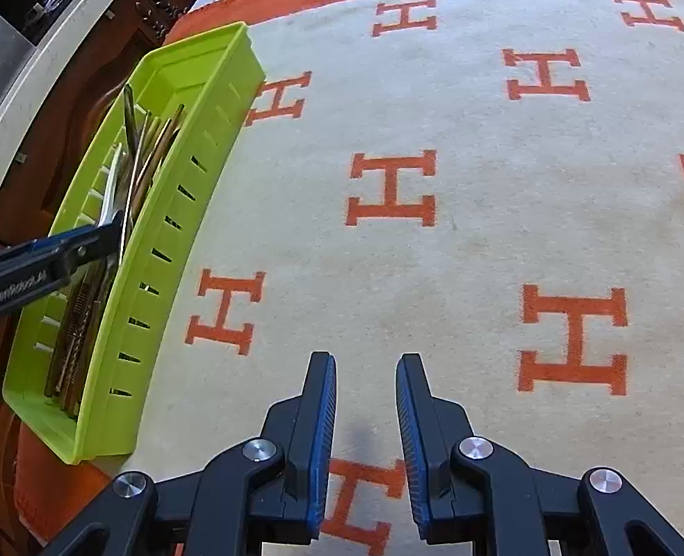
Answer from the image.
Query: Which of point x=207, y=125 and point x=302, y=26 is at the greater distance from the camera?
Result: Point x=302, y=26 sits farther back.
Query: Let me check the distance from point x=646, y=322 to point x=363, y=193.
Result: Roughly 151 mm in a straight line.
Query: How far away does point x=297, y=100 sit from the point where this was shot?
Result: 268 mm, roughly.
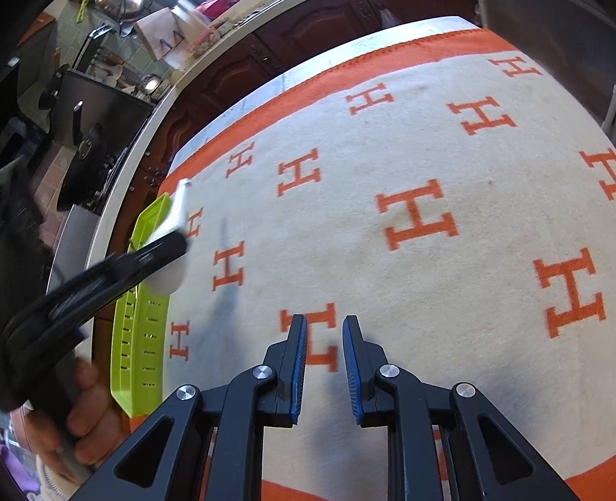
Query: Which of point x=287, y=313 and point x=391, y=249 is at the greater distance from the camera?
Result: Point x=287, y=313 sits farther back.
Query: Let me check the distance from point x=391, y=249 to point x=167, y=342.
Result: Roughly 278 mm in a straight line.
Query: How far away does point x=167, y=342 sit from the point where this was shot?
Result: 262 mm, roughly.
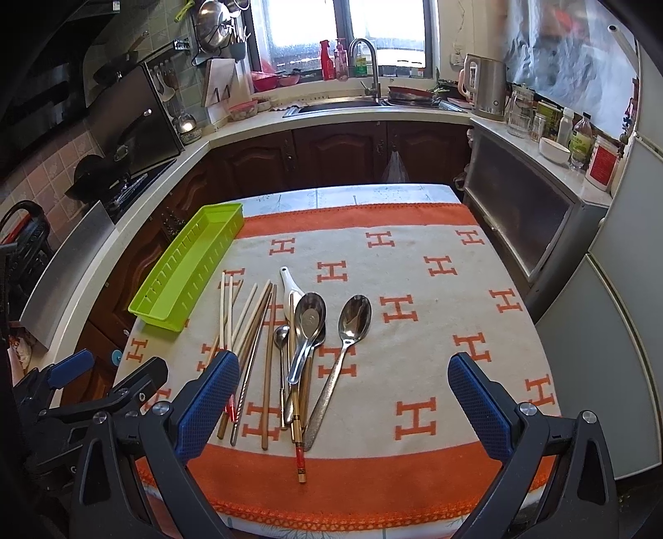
Query: Which of point x=366, y=117 and point x=340, y=322 is at the greater distance from the camera?
Result: Point x=366, y=117 sits farther back.
Query: Let me check the distance from point x=226, y=217 to point x=306, y=275.
Result: Roughly 276 mm in a straight line.
Query: How far away does point x=306, y=275 sit from the point where this was shot?
Result: 401 mm, roughly.
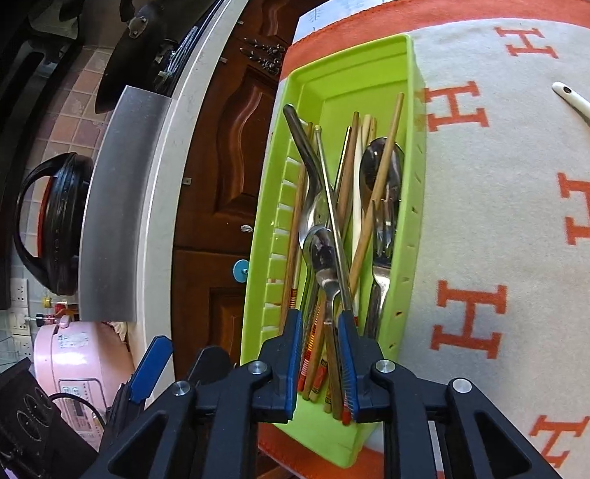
Query: Which of point x=528, y=299 and point x=382, y=299 is at the greater distance from the camera?
Result: Point x=382, y=299 sits farther back.
Query: Let me check the distance from point x=252, y=278 to point x=458, y=89.
Result: Roughly 219 mm in a straight line.
Query: How far away does point x=457, y=229 sit from the point where this was shot?
Result: 134 mm, roughly.
